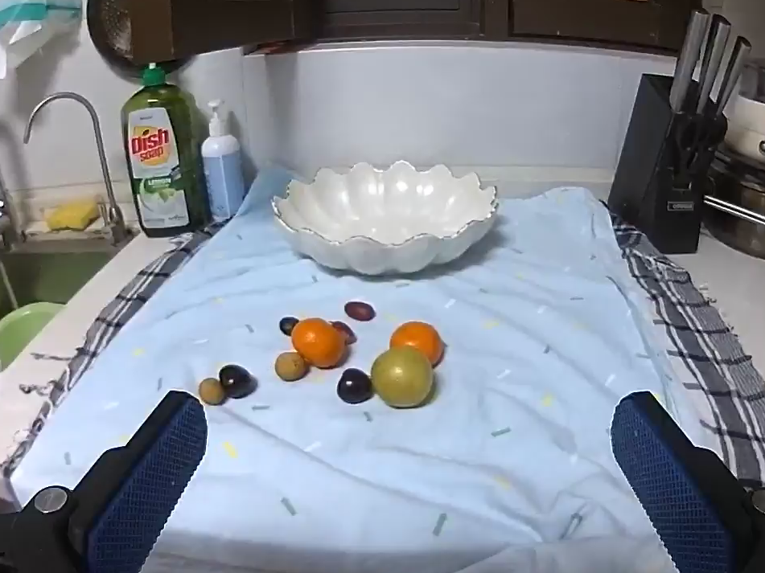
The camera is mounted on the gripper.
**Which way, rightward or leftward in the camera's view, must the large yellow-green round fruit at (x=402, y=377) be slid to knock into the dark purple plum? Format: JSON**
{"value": "leftward"}

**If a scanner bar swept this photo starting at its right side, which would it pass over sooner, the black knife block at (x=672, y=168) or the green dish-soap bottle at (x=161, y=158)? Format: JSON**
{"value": "the black knife block"}

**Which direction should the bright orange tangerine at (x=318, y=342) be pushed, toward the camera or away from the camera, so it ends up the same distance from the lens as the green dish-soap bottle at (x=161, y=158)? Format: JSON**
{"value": "away from the camera"}

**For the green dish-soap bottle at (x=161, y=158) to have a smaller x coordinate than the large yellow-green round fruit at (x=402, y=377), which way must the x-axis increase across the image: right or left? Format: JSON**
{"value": "right"}

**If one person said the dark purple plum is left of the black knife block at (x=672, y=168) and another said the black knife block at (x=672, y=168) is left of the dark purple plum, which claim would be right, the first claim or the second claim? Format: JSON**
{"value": "the first claim"}

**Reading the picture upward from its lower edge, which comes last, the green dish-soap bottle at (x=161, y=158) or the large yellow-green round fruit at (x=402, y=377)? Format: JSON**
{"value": "the green dish-soap bottle"}

